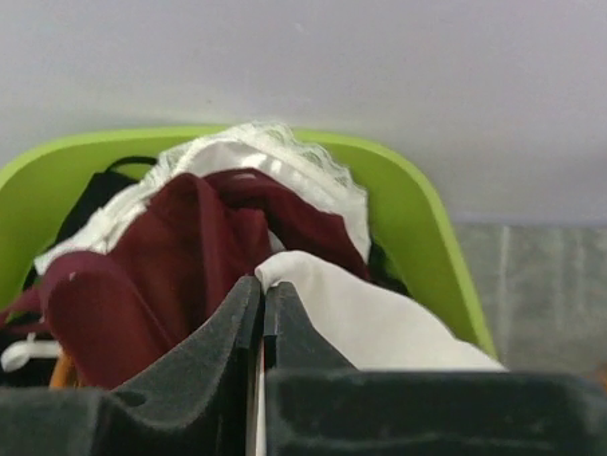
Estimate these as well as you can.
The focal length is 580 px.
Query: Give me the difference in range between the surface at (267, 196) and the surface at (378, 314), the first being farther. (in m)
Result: That's about 0.159m.
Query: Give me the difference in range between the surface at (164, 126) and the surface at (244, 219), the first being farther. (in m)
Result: That's about 0.070m.
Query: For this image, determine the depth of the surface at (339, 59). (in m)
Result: Approximately 0.337m.
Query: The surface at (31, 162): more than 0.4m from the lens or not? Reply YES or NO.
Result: NO
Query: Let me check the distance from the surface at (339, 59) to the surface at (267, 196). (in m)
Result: I get 0.091m.
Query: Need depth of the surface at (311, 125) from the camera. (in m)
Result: About 0.380m.
